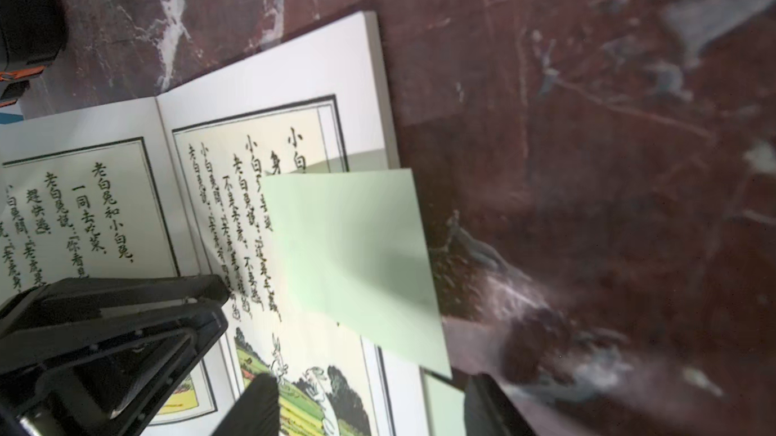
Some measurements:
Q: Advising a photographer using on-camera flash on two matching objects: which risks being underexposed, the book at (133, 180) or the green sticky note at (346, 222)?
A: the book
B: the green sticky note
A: A
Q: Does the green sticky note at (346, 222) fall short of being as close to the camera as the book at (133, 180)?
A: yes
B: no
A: B
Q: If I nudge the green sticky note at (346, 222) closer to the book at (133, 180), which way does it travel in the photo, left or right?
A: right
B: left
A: B
